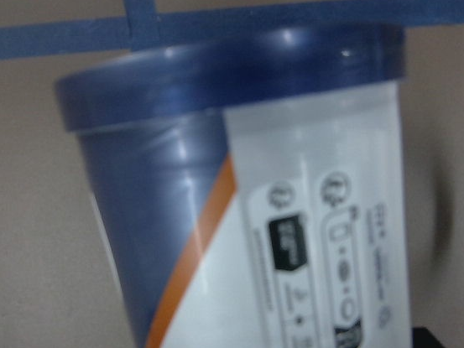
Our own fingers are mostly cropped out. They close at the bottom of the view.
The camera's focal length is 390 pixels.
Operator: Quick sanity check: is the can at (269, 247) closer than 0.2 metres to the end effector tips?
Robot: Yes.
